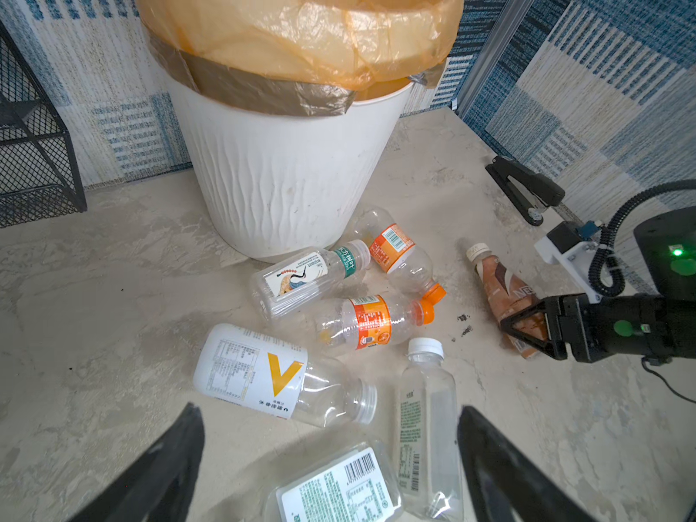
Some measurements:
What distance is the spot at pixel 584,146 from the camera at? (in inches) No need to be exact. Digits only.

23

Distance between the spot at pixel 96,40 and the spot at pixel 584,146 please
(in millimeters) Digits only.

800

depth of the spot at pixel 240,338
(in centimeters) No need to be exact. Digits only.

28

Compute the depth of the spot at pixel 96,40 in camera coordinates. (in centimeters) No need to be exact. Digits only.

30

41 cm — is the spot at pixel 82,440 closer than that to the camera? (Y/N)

Y

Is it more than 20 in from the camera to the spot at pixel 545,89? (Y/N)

Y

